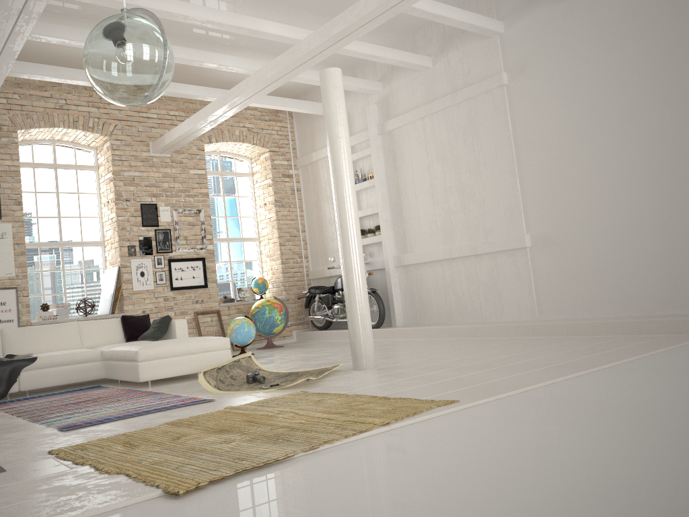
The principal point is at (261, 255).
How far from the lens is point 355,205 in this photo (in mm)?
6120

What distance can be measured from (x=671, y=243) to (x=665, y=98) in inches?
63.1

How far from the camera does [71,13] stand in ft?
25.7

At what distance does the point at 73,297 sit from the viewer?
9848 millimetres

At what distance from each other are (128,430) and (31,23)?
3.77m

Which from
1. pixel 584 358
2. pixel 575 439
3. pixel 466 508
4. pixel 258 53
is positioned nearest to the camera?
pixel 466 508

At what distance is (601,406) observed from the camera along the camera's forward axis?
134 inches

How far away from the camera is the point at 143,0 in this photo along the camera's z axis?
6537mm

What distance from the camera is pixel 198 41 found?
355 inches

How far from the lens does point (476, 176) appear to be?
8644 mm

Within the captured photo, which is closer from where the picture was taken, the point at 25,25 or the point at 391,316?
the point at 25,25

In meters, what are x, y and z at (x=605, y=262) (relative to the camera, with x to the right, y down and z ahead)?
(4.14, 0.09, 7.22)

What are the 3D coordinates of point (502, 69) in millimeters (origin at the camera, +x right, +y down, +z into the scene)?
(3313, -2551, 8242)

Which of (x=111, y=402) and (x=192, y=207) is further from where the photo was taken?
(x=192, y=207)

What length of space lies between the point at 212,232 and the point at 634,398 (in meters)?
7.89

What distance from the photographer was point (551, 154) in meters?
7.74

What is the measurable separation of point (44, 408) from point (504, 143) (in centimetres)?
669

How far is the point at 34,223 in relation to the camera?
380 inches

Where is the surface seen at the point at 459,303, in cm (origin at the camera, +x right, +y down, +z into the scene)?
(296, 72, 896)

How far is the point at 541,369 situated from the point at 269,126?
314 inches

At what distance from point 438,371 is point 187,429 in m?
2.54

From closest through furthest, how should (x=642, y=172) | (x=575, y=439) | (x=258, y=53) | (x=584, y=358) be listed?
(x=575, y=439) < (x=584, y=358) < (x=642, y=172) < (x=258, y=53)

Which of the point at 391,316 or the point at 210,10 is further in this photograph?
the point at 391,316
